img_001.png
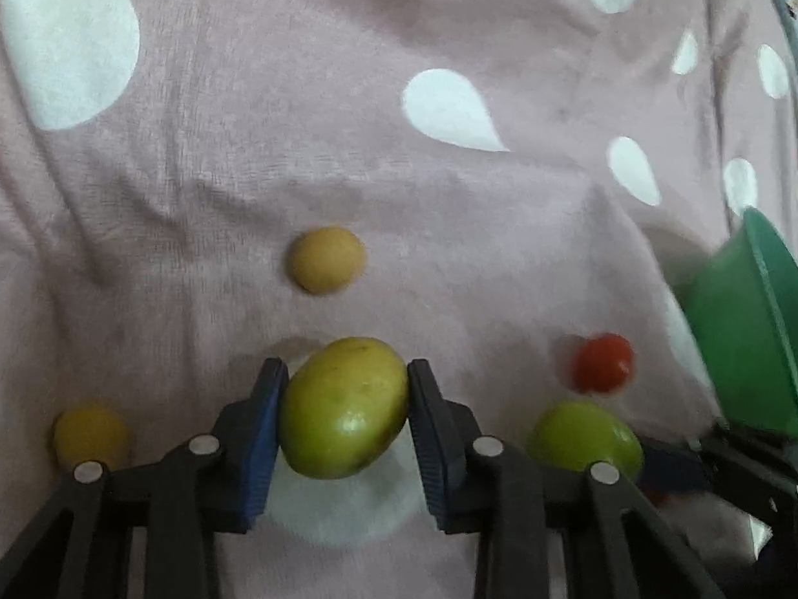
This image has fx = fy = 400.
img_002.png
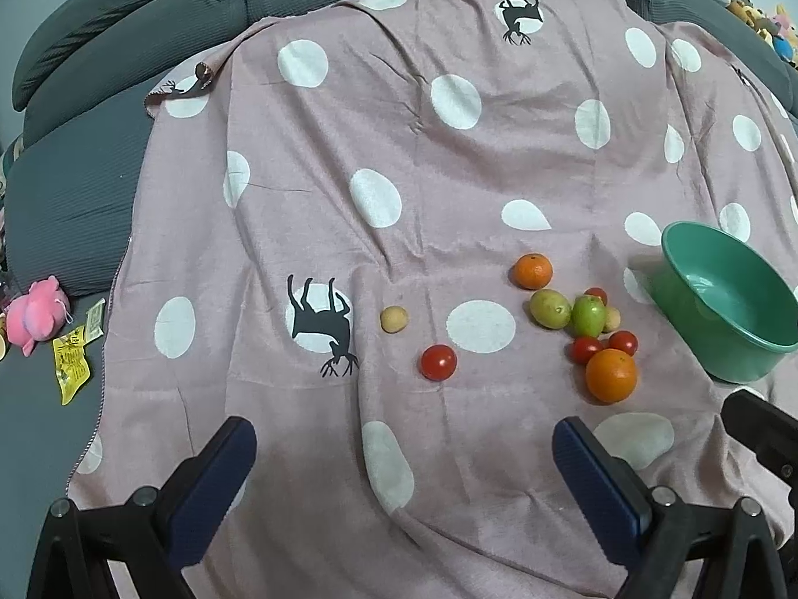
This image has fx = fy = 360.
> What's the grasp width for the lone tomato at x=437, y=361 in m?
0.032 m
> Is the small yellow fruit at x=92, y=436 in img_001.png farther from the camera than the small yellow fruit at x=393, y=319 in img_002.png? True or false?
False
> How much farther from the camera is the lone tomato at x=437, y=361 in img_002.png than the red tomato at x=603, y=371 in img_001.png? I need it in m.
0.148 m
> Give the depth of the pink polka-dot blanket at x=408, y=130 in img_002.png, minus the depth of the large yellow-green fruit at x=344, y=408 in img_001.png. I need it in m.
0.290 m
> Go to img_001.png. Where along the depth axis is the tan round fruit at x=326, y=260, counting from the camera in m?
0.142 m
